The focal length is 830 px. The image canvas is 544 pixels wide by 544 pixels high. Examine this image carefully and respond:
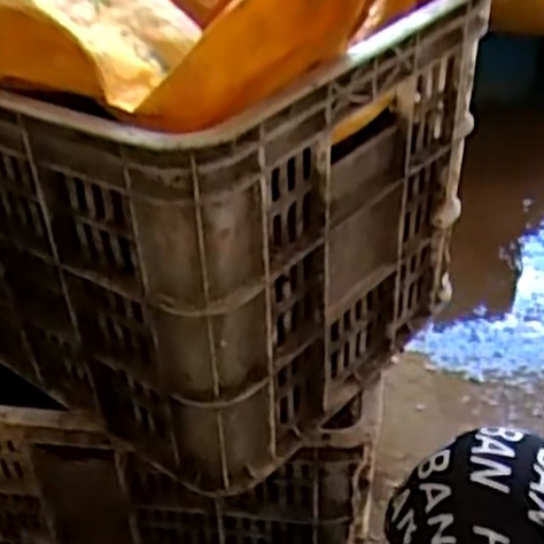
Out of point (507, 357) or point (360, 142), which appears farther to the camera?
point (507, 357)

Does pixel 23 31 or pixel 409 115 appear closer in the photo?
pixel 23 31

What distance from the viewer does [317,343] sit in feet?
2.033

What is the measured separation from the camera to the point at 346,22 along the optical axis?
18.35 inches

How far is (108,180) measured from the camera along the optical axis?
0.486 meters

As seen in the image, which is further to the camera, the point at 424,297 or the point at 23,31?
the point at 424,297

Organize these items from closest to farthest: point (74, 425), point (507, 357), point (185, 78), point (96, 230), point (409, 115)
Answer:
1. point (185, 78)
2. point (96, 230)
3. point (409, 115)
4. point (74, 425)
5. point (507, 357)

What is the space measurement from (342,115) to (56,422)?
35.5 centimetres

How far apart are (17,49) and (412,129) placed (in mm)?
279

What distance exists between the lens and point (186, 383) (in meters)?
0.557

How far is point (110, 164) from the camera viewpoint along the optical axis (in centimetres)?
47.6

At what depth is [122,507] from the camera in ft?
2.434

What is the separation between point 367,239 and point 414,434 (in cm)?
50.5

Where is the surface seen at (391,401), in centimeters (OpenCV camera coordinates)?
(14.9, 16.3, 105.3)

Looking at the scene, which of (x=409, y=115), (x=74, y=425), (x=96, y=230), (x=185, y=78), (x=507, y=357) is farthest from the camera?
(x=507, y=357)

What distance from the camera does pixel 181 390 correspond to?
0.561 metres

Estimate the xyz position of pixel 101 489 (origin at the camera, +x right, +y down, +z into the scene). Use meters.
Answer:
(-0.155, 0.198, 0.734)

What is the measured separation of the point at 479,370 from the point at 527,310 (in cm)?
18.3

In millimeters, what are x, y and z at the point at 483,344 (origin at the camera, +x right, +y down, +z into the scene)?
(276, 97, 1121)

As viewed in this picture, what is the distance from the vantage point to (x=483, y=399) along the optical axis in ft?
3.502

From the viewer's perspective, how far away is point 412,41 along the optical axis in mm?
546

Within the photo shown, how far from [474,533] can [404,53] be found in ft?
0.976

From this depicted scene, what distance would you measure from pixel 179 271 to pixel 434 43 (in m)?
0.228
